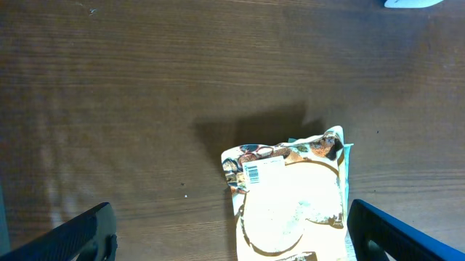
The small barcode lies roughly 185 millimeters from the fingertips.
